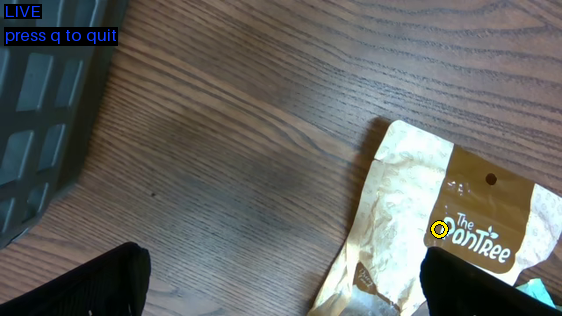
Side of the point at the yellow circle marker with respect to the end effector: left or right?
Right
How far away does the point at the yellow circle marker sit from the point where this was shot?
6.8 in
